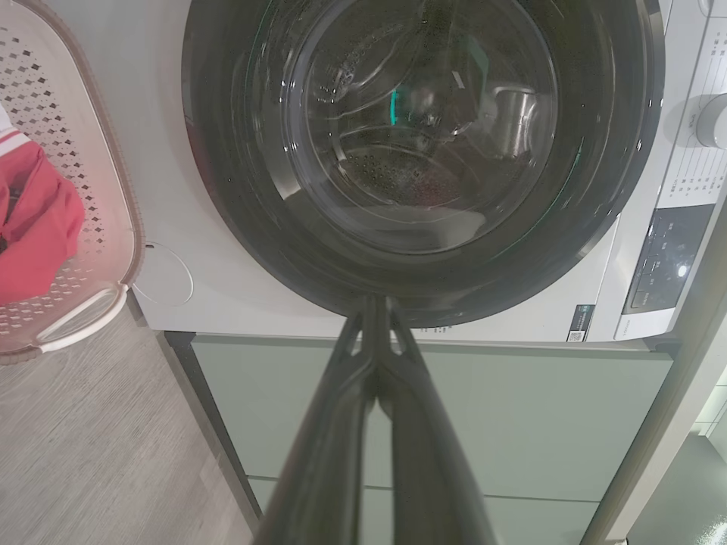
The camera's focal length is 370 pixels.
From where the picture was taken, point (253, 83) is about 41.4 centimeters away.
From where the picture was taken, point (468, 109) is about 42.9 centimeters away.
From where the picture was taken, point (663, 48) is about 32.5 centimeters away.
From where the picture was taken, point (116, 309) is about 41.9 centimeters away.
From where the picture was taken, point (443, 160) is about 46.5 centimeters away.
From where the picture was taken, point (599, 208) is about 39.4 centimeters away.
